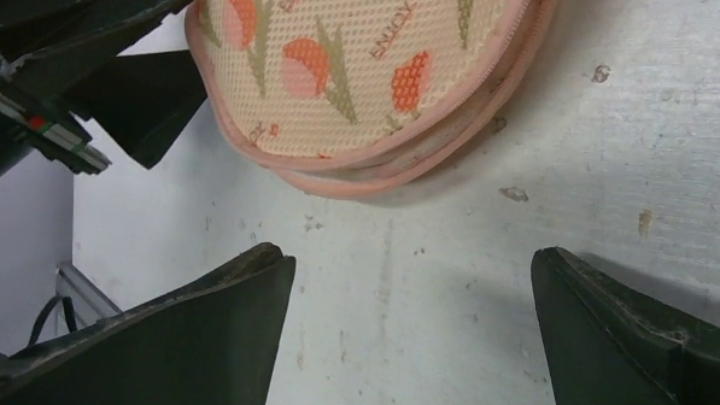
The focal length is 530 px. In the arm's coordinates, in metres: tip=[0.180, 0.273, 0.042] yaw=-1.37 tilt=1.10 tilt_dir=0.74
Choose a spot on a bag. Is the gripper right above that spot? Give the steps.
Bag: at (369, 16)
Spot straight below the gripper: (490, 245)
Gap right in the picture ≈ -0.036 m
Gap up in the picture ≈ 0.080 m
Picture right, in the arm's axes = (cos(yaw), sin(yaw)) = (cos(-1.37), sin(-1.37)) = (0.199, -0.980)
Picture up, in the arm's axes = (-sin(yaw), cos(yaw)) = (0.980, 0.199)
Move = gap right × picture right + gap up × picture up = -0.036 × (0.199, -0.980) + 0.080 × (0.980, 0.199) = (0.071, 0.051) m
Goal = tip + move = (0.180, 0.273) + (0.071, 0.051) = (0.251, 0.324) m
Distance to move = √(0.071² + 0.051²) = 0.087 m
Lined up (within 0.02 m)? 0.087 ≥ 0.02, so no
